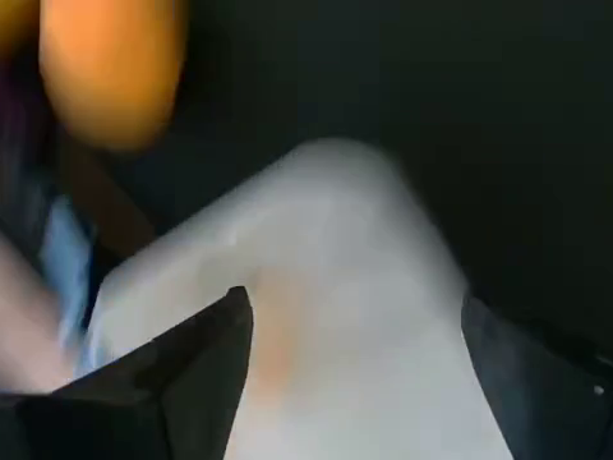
The gripper, to aim squarely at the round yellow fruit seen at 111,40, must move in the image up.
The side-to-side move that centers the gripper on the round yellow fruit seen at 111,40 is 10.2 centimetres to the left.
The round yellow fruit seen at 111,40 lies ahead of the gripper tips, along the gripper axis, by 10.0 centimetres.
